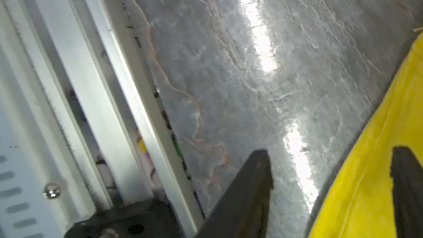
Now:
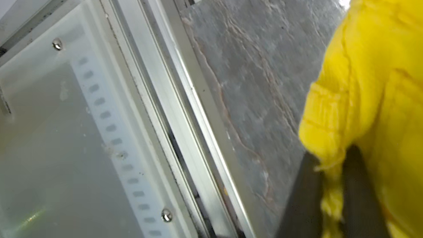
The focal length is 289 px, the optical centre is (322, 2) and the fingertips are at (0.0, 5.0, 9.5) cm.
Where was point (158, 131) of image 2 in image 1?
[49, 88]
